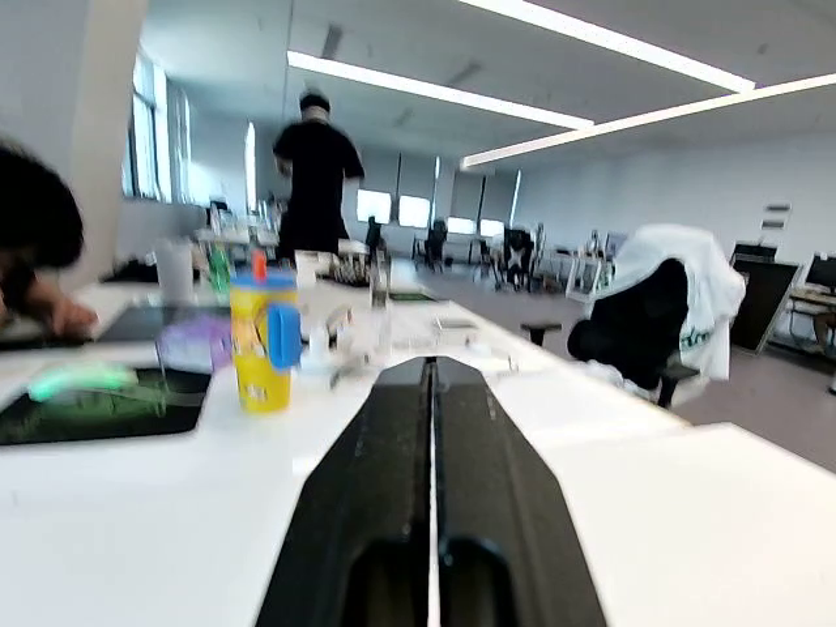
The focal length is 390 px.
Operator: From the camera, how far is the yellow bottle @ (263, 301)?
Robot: I'd say 0.519 m.
